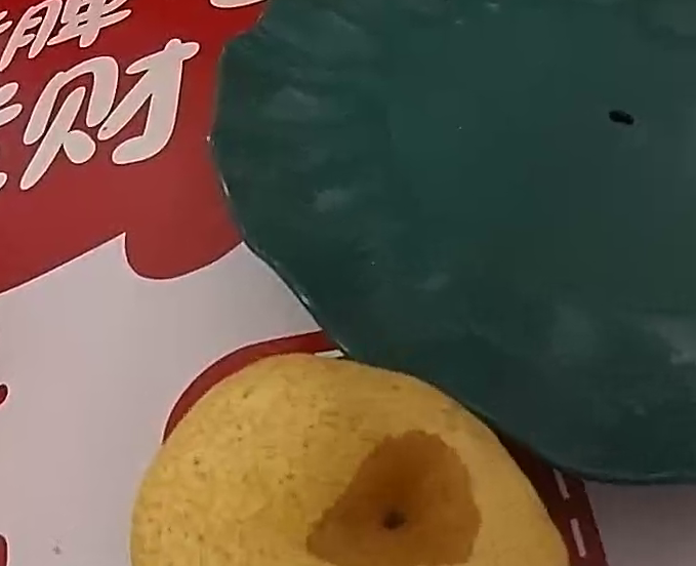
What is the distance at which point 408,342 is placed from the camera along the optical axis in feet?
0.403

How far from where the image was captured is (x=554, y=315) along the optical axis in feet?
0.455

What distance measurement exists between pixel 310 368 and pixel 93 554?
8.2cm

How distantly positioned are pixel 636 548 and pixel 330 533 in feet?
0.267

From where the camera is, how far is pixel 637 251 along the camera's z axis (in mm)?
148

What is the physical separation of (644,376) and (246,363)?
0.307ft

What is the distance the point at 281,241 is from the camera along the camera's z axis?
13.8 centimetres

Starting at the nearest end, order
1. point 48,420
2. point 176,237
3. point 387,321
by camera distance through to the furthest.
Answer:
1. point 387,321
2. point 48,420
3. point 176,237

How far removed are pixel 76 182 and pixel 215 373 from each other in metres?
0.097

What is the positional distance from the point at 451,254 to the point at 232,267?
60 mm

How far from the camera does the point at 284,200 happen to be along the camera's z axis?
5.90 inches

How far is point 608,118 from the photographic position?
0.177 meters

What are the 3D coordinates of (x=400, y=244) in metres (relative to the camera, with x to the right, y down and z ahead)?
(0.012, -0.009, 0.149)

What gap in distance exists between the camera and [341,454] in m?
0.080

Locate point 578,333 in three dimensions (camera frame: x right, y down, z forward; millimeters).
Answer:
(52, 10, 135)

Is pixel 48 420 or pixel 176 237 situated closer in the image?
pixel 48 420

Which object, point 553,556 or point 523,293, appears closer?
point 553,556

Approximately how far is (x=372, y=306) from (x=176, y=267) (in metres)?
0.069

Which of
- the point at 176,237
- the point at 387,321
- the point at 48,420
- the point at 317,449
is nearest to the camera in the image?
the point at 317,449

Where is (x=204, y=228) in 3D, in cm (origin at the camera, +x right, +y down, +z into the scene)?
(-4.1, -1.7, 17.9)

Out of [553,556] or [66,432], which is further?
[66,432]

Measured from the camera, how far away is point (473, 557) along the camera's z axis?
0.245 ft

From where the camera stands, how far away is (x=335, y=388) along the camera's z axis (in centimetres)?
8.9
